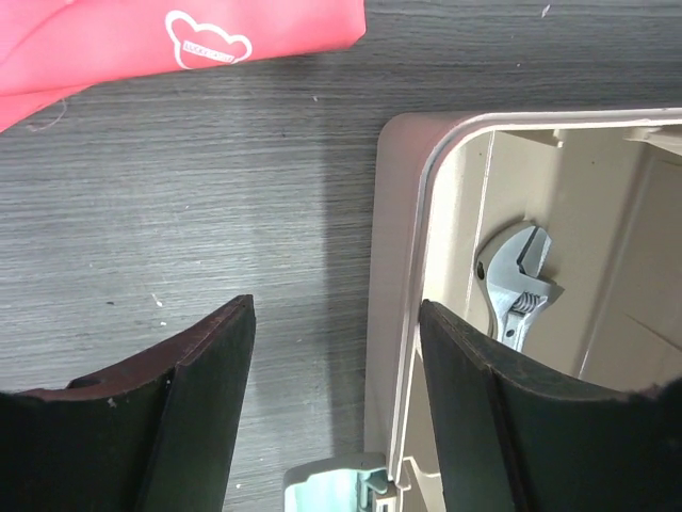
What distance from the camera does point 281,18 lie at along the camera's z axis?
162 mm

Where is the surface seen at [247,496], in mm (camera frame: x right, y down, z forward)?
(-78, 200, 348)

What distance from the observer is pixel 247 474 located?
0.336m

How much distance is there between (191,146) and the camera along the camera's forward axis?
21.6 cm

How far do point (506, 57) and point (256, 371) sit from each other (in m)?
0.250

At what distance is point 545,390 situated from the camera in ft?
0.228

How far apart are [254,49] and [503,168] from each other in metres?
0.165

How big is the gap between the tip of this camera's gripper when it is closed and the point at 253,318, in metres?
0.029

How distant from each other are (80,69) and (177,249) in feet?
0.339

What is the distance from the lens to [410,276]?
0.151 metres

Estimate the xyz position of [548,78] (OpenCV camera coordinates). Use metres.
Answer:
(0.119, -0.103, 0.238)

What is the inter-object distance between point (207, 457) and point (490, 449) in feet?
0.208

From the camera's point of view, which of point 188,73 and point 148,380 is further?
point 188,73

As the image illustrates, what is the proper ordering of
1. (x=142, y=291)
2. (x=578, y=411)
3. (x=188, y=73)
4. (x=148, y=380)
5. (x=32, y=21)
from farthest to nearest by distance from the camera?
(x=142, y=291), (x=188, y=73), (x=32, y=21), (x=148, y=380), (x=578, y=411)

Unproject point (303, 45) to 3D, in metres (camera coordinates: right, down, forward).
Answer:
(-0.016, -0.088, 0.172)

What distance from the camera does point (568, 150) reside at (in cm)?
26.1

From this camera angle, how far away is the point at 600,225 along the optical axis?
0.293 metres

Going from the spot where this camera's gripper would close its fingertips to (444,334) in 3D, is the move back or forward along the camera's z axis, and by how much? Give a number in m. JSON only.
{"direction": "back", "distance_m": 0.038}

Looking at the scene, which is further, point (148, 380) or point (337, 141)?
point (337, 141)

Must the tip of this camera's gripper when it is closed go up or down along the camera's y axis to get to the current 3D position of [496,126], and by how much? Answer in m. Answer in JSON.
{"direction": "up", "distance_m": 0.057}

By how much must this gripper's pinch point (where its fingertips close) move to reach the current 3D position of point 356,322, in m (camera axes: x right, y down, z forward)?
(0.013, 0.028, 0.139)

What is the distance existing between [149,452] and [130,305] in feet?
0.672

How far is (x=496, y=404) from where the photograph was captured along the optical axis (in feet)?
0.251

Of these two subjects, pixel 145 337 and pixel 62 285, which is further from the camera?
pixel 145 337

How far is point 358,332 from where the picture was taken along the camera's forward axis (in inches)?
11.51

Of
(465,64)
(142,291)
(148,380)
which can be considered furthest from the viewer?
(142,291)

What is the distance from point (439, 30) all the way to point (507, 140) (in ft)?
0.252
